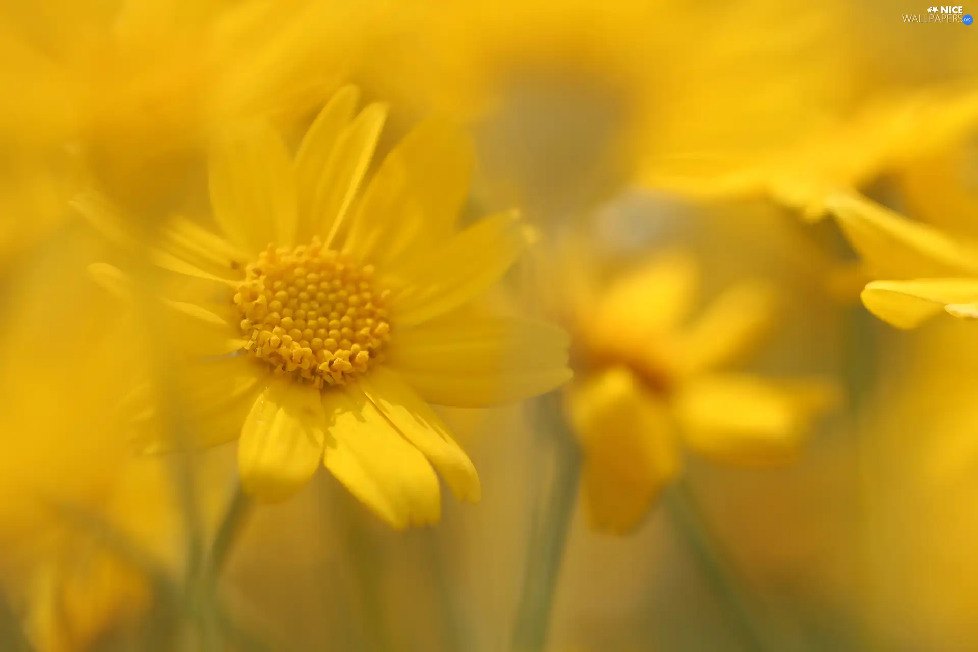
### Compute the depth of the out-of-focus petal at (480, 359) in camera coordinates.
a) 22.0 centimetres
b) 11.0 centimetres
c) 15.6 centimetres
b) 11.0 centimetres

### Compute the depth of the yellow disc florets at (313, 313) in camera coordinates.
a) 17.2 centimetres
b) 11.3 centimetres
b) 11.3 centimetres

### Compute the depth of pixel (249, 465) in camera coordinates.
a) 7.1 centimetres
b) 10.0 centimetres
b) 10.0 centimetres

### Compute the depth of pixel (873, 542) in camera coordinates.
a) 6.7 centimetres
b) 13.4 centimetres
b) 13.4 centimetres

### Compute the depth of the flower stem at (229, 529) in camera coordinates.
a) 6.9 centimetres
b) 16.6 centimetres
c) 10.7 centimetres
c) 10.7 centimetres

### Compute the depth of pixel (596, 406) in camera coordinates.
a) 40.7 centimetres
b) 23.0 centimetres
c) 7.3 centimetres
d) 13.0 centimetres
d) 13.0 centimetres

